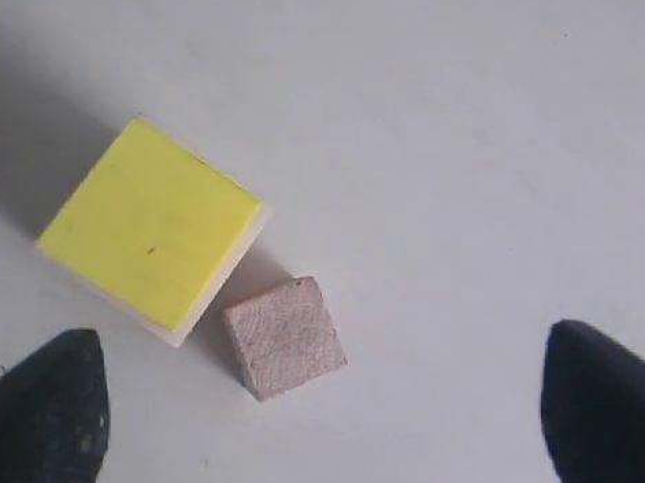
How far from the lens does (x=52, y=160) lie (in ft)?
1.242

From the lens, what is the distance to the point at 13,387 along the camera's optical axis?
0.096 meters

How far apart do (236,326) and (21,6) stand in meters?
0.224

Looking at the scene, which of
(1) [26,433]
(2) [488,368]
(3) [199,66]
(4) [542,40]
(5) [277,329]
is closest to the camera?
(1) [26,433]

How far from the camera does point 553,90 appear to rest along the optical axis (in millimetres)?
458

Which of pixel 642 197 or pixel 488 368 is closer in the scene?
pixel 488 368

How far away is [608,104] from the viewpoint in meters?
0.467

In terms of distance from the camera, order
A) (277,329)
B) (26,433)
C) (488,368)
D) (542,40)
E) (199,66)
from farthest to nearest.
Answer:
(542,40), (488,368), (199,66), (277,329), (26,433)

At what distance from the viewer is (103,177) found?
249mm

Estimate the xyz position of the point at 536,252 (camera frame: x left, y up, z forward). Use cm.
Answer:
(-13.9, -0.7, 44.3)

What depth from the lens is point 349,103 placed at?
422mm

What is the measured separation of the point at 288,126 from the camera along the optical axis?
412 millimetres

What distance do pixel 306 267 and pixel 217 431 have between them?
104mm

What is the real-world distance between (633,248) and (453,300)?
5.33 inches

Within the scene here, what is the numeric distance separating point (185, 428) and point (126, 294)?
157 mm

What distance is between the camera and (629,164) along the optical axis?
1.531 ft

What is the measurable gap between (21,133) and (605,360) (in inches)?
13.95

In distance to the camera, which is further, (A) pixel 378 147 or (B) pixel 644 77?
(B) pixel 644 77

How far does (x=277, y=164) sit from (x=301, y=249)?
0.054 meters

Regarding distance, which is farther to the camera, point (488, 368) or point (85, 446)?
point (488, 368)

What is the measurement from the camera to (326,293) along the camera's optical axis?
0.408 m

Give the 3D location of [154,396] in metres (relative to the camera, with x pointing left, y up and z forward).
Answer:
(0.093, -0.084, 0.380)

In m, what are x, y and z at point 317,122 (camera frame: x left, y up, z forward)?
(0.003, 0.074, 0.416)
